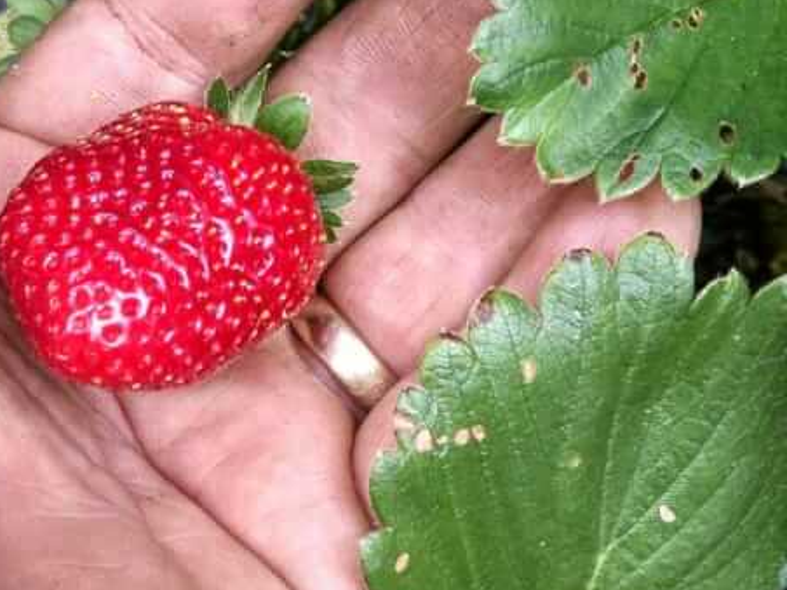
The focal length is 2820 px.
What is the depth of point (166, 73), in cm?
42.7
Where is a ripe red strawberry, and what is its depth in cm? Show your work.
Pixel: (169, 239)
Endpoints: (23, 319), (340, 162)
Size in the image = sqrt((340 - 23)^2 + (319 - 162)^2) = 354 px
True size: about 4.8 cm
Depth = focal length * true size / size in the image = 2820 * 4.8 / 354 = 38.2 cm
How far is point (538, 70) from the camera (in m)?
0.38
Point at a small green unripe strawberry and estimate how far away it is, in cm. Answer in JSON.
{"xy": [7, 35], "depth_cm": 45.1}
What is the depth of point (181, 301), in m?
0.38
